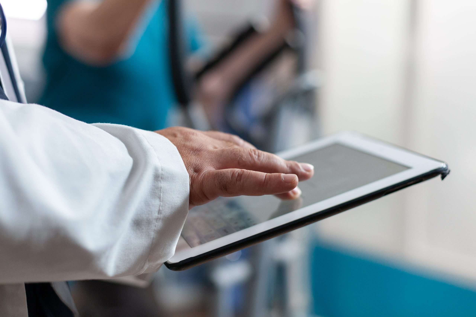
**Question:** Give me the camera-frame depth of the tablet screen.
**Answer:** about 47.9 cm

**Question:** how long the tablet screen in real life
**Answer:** about 18.8 cm

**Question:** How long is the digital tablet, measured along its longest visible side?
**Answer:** about 22.8 cm

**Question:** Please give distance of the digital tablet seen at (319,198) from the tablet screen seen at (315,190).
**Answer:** about 1.7 cm

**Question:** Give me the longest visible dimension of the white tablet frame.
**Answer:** about 22.5 cm

